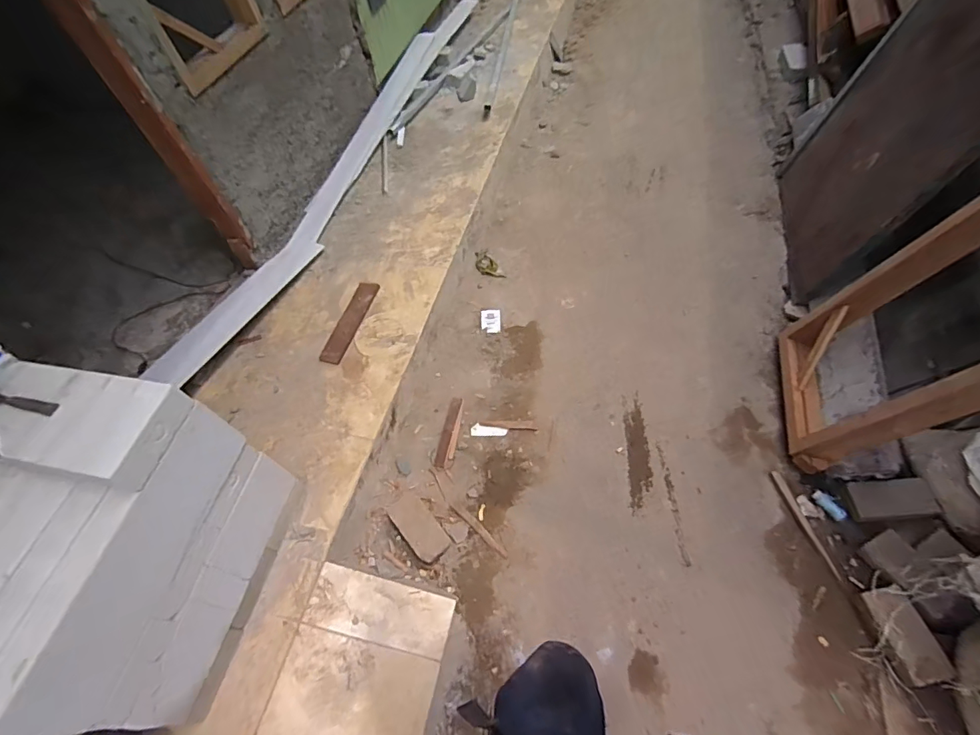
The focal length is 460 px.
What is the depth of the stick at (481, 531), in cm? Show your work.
Edge pixels: (452, 504), (507, 558)
True span ≈ 24.1 cm
Span in pixels = √((507 − 452)² + (558 − 504)²) = 77 px
Distance from the camera = focal length × true span ÷ span in pixels = 460 × 24.1 ÷ 77 = 144.0 cm
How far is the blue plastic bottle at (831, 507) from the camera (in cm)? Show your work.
Edge pixels: (814, 491), (846, 520)
True span ≈ 13.3 cm
Span in pixels = √((846 − 814)² + (520 − 491)²) = 43 px
Distance from the camera = focal length × true span ÷ span in pixels = 460 × 13.3 ÷ 43 = 142.3 cm
